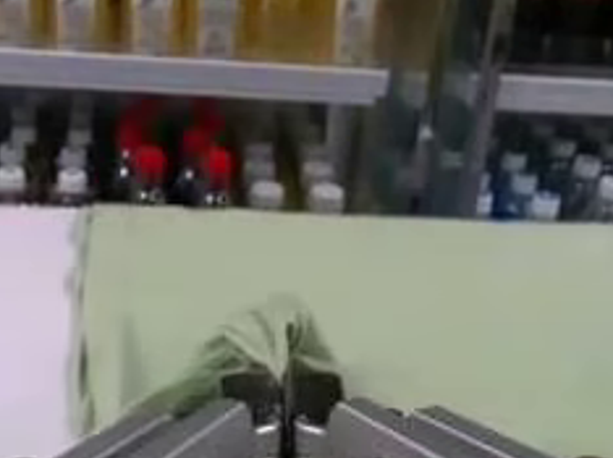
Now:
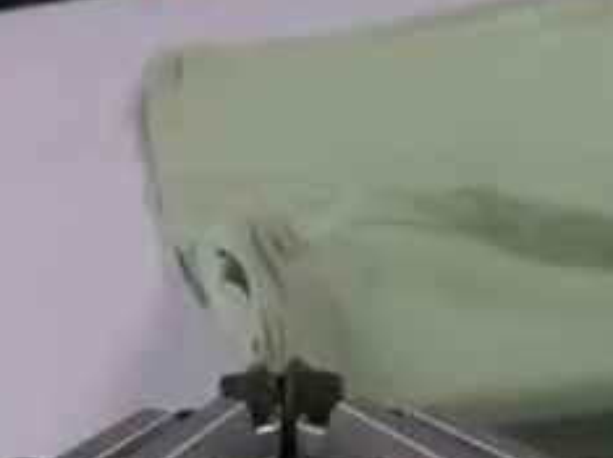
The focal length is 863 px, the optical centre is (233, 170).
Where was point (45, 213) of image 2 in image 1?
out of view
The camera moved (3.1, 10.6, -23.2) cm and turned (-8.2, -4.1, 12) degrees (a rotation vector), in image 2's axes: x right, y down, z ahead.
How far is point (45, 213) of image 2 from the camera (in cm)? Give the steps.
Match in image 1: out of view, so can't triangulate
Depth by eye ≈ 39.7 cm
